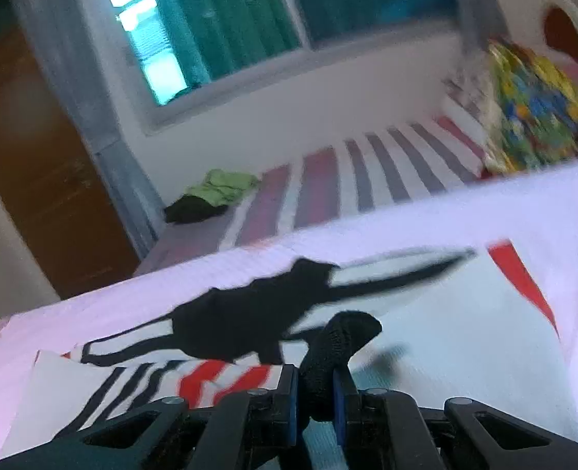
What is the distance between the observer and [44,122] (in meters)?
1.753

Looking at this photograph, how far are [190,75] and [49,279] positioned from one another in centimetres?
159.3

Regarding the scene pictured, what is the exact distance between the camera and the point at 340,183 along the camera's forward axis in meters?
1.263

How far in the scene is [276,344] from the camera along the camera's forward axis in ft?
0.892

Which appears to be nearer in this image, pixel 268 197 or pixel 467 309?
pixel 467 309

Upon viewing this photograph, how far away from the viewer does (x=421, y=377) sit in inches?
7.40

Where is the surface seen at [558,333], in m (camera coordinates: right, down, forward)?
(0.159, 0.054, 0.181)

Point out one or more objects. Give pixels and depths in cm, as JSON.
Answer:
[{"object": "sweater", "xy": [445, 354], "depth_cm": 19.5}]

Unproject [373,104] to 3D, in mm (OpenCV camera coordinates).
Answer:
(369, -596, 1648)

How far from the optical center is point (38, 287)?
2.180m

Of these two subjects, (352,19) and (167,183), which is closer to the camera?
(352,19)

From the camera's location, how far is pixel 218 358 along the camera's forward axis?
0.923 feet

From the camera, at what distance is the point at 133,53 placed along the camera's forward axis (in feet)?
5.485

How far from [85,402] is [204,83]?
174.2 cm

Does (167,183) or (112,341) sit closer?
(112,341)

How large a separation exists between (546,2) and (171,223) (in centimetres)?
196.5

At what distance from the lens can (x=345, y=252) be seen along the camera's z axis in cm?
34.8

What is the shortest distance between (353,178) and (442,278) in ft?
3.431
